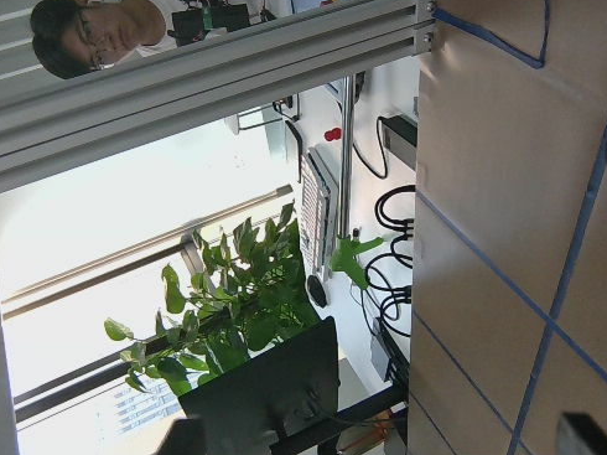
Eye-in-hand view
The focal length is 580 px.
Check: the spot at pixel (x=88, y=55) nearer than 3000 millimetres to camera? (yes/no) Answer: Yes
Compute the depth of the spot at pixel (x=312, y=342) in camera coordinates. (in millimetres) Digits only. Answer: 1108
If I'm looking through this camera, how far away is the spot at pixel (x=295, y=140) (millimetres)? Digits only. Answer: 1344
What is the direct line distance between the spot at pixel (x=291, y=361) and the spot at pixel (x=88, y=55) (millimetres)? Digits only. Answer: 868
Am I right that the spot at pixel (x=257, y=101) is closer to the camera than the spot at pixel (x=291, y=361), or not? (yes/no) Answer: Yes
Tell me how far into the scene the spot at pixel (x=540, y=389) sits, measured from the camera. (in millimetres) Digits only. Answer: 627
